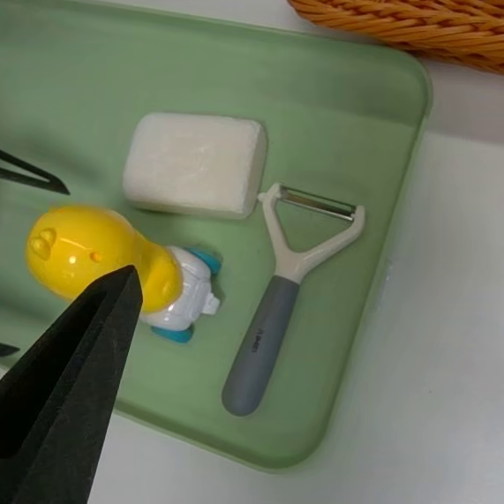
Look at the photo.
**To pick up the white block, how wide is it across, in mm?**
62 mm.

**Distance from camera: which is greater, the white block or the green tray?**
The green tray.

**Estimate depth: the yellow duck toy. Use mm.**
264 mm.

